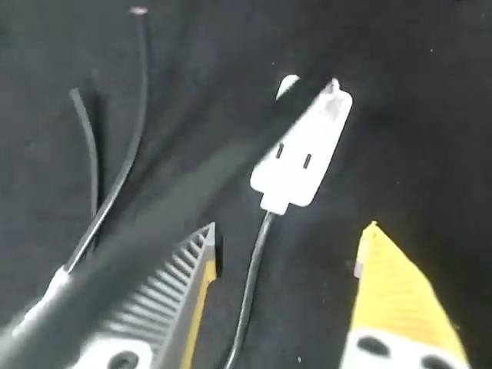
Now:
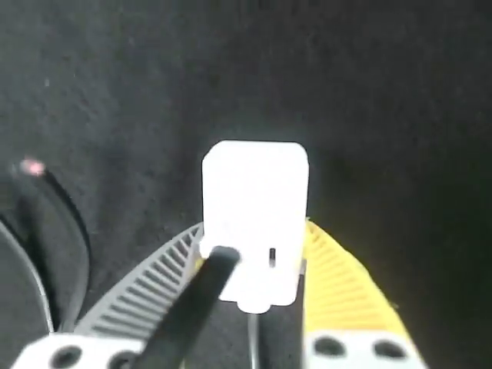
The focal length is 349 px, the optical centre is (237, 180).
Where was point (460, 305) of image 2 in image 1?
[427, 205]
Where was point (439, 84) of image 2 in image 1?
[400, 25]
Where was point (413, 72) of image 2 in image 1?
[382, 16]
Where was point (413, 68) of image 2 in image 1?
[382, 13]
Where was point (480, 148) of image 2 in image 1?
[434, 73]
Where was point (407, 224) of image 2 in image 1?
[381, 132]
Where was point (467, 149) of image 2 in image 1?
[424, 73]
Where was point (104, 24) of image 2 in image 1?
out of view
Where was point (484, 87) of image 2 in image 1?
[433, 28]
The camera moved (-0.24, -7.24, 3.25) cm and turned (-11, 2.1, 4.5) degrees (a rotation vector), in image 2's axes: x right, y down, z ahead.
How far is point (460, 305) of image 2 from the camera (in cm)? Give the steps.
Match in image 1: (427, 205)
Lens distortion: small
Without the rotation = (427, 205) rotated by (11, -2.1, -4.5) degrees = (411, 124)
Parallax in y = 124 − 305 = -181 px
Pixels from centre = 124 − 180 = -56 px
Depth = (focal length × move down − pixels from centre × move ahead) / parallax = (349 × (-7.24) − (-56) × 3.25) / (-181) = (-2526.76 − (-182)) / (-181) = -2344.76 / (-181) = 13.0 cm
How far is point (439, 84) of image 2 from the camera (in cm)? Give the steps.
Match in image 1: (400, 25)
Lens distortion: small
Without the rotation = (400, 25) rotated by (11, -2.1, -4.5) degrees = (386, -74)
Parallax in y = -74 − 84 = -158 px
Pixels from centre = -74 − 180 = -254 px
Depth = (focal length × move down − pixels from centre × move ahead) / parallax = (349 × (-7.24) − (-254) × 3.25) / (-158) = (-2526.76 − (-825.5)) / (-158) = -1701.26 / (-158) = 10.8 cm
